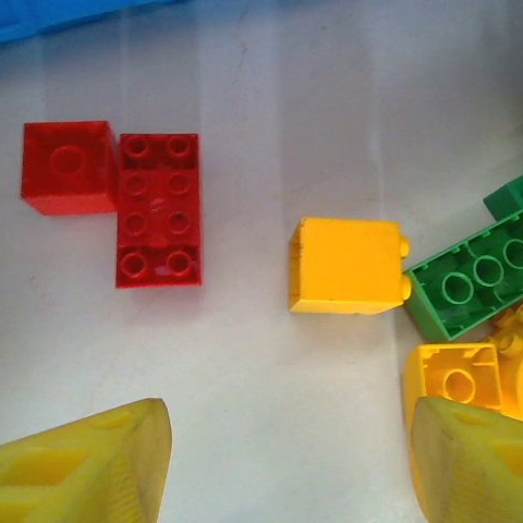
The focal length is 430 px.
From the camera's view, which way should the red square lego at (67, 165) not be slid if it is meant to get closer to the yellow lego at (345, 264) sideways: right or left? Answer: left
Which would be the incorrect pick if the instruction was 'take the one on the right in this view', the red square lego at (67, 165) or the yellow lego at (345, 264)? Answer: the red square lego
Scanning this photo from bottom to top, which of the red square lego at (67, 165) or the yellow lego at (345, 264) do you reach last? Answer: the red square lego
